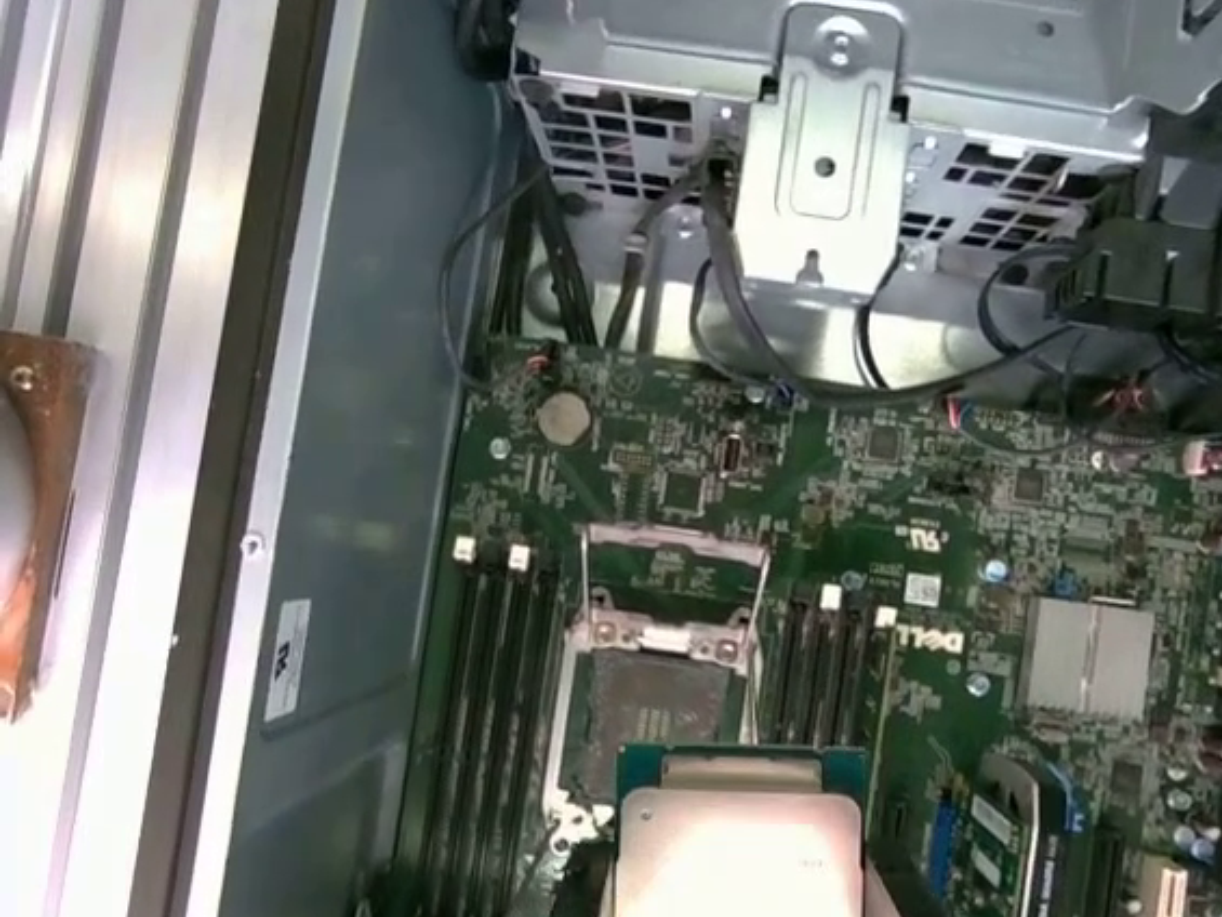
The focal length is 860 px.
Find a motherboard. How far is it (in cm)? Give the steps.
Position in the image: (695, 556)
Opposite edges: (429, 632), (1215, 681)
Size in the image = sqrt((1215 - 429)^2 + (681 - 632)^2) = 788 px
Physical size ≈ 30.2 cm
Depth = focal length * physical size / size in the image = 860 * 30.2 / 788 = 33.0 cm
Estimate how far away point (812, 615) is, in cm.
32.3
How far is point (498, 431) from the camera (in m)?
0.332
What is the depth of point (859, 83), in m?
0.253
